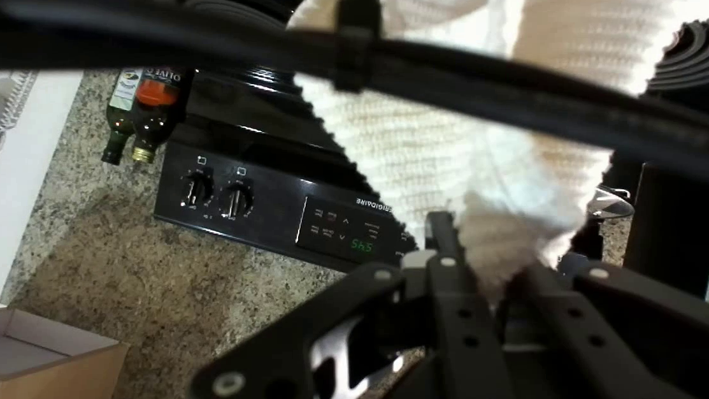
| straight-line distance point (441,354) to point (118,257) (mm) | 928 |
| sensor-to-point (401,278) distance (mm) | 123 |
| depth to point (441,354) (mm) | 86 |
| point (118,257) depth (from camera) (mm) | 892 |
